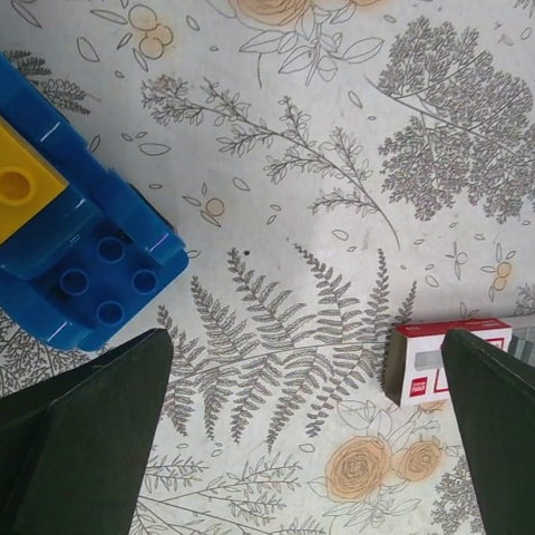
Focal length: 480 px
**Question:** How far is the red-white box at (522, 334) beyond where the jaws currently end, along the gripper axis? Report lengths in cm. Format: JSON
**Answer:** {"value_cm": 6.2}

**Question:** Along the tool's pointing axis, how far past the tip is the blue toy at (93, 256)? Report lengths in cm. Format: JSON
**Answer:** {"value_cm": 2.6}

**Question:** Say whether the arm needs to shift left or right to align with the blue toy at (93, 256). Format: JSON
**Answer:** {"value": "left"}

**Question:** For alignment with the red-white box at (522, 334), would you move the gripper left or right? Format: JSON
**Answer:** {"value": "right"}

